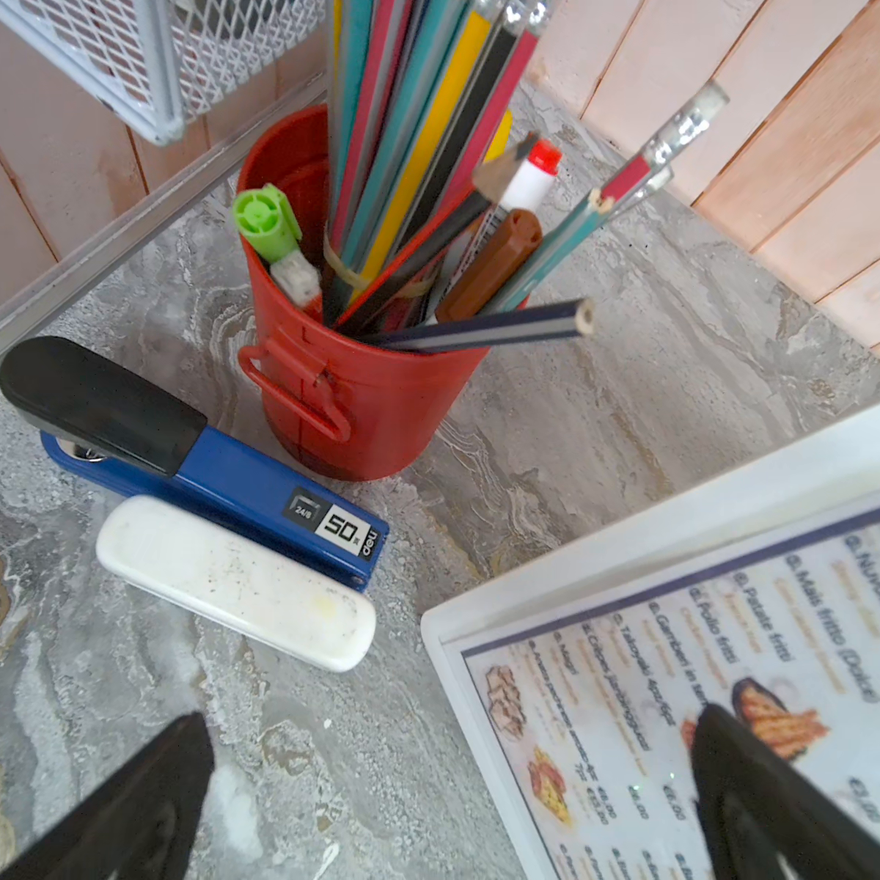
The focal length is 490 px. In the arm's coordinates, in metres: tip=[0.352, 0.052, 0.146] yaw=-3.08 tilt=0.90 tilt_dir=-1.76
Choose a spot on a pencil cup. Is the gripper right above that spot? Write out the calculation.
Pencil cup: at (359, 411)
Going straight down, the gripper lands at: (358, 695)
Error right in the picture ≈ -0.016 m
Error up in the picture ≈ 0.089 m
Picture right, in the arm's axes = (cos(yaw), sin(yaw)) = (cos(-3.08), sin(-3.08)) = (-0.998, -0.062)
Picture up, in the arm's axes = (-sin(yaw), cos(yaw)) = (0.062, -0.998)
Move = error right * picture right + error up * picture up = -0.016 * (-0.998, -0.062) + 0.089 * (0.062, -0.998) = (0.021, -0.088) m
Goal = tip + move = (0.352, 0.052) + (0.021, -0.088) = (0.373, -0.036) m
Distance to move = sqrt(0.021^2 + (-0.088)^2) = 0.090 m
Lined up (within 0.02 m)? 0.090 >= 0.02, so no
